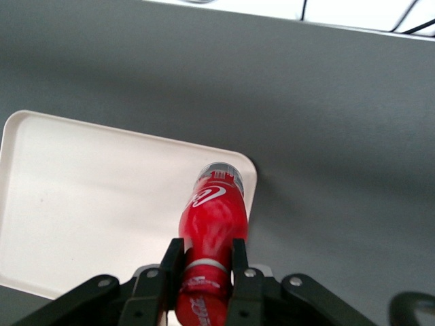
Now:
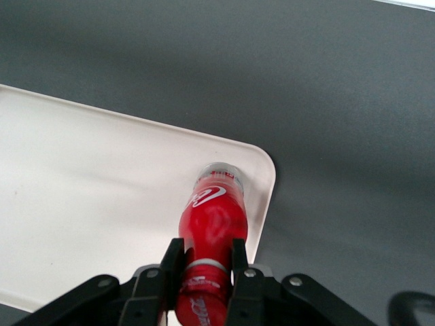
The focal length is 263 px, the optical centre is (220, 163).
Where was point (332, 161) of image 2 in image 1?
[305, 164]
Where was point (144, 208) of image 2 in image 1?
[148, 209]
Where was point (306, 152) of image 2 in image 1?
[282, 156]
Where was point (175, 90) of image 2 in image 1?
[170, 109]
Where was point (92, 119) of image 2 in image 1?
[102, 136]
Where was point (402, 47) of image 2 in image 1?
[359, 65]
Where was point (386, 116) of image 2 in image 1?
[349, 123]
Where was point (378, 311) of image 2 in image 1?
[352, 291]
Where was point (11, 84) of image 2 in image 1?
[36, 110]
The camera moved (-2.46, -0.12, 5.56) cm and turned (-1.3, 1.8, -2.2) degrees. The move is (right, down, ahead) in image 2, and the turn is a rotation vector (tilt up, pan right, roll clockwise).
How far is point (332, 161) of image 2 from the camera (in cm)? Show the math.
In image 1: (305, 164)
Lens distortion: small
With the camera's turn undone = (305, 164) rotated by (1.3, -1.8, 2.2) degrees = (296, 161)
Shift in x = 296 - 332 = -36 px
Pixels from centre = 296 - 220 = 76 px
Depth = (focal length · move right - pixels from centre · move ahead) / shift = (263 · (-2.46) - 76 · 5.56) / (-36) = (-646.98 - 422.56) / (-36) = -1069.54 / (-36) = 29.7 cm
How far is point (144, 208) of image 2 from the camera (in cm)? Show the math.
In image 1: (148, 209)
Lens distortion: small
With the camera's turn undone = (148, 209) rotated by (1.3, -1.8, 2.2) degrees = (138, 200)
Shift in y = 200 - 208 = -8 px, too small to triangulate
Estimated depth ≈ 31.9 cm
